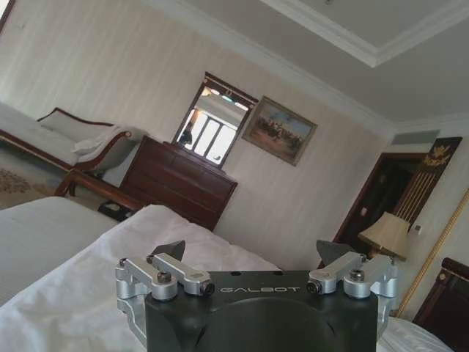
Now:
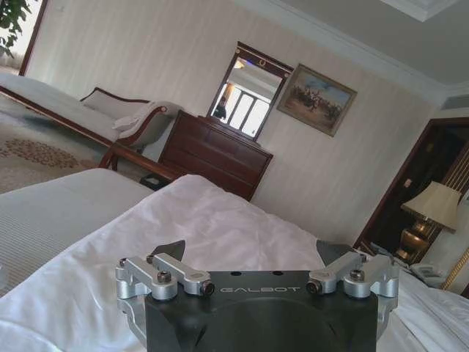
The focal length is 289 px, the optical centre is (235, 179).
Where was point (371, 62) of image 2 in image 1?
[330, 99]
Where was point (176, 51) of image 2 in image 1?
[144, 77]
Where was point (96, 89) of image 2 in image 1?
[56, 109]
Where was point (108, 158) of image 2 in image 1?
[66, 185]
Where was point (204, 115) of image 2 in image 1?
[170, 141]
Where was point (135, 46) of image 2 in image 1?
[100, 69]
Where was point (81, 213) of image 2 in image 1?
[31, 249]
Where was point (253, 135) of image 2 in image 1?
[218, 162]
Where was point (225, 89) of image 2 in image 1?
[192, 115]
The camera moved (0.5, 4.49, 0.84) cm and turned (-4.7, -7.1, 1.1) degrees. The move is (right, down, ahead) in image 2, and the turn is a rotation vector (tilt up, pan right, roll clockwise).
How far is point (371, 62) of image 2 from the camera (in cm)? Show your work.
Same point in image 1: (330, 99)
Lens distortion: small
Without the rotation = (330, 99) rotated by (4.7, 7.1, -1.1) degrees = (373, 66)
Shift in y = 66 − 62 = 4 px, too small to triangulate
Depth ≈ 347.4 cm
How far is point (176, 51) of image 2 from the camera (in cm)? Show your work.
Same point in image 1: (144, 77)
Lens distortion: small
Without the rotation = (144, 77) rotated by (4.7, 7.1, -1.1) degrees = (178, 55)
Shift in y = 55 − 51 = 4 px, too small to triangulate
Depth ≈ 355.4 cm
